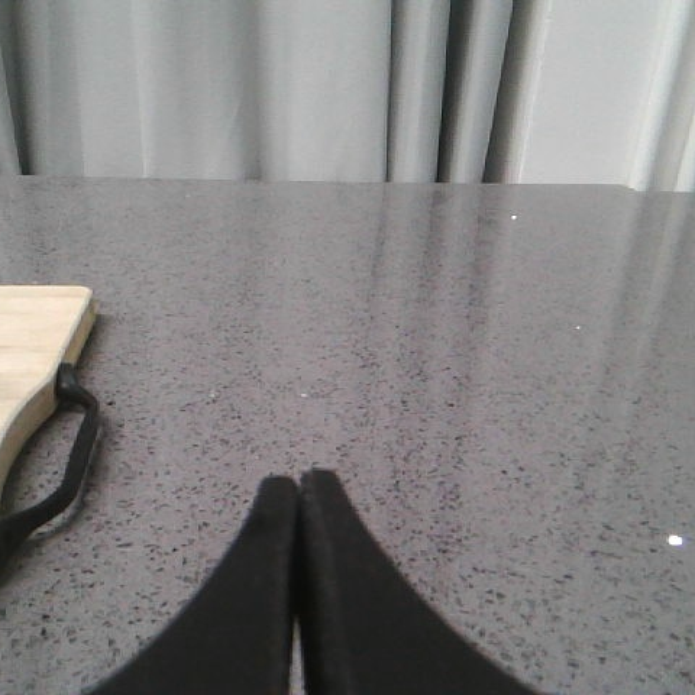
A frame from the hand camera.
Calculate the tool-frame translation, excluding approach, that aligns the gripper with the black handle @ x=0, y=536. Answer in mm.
left 87 mm, down 56 mm
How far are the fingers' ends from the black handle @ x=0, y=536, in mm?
128 mm
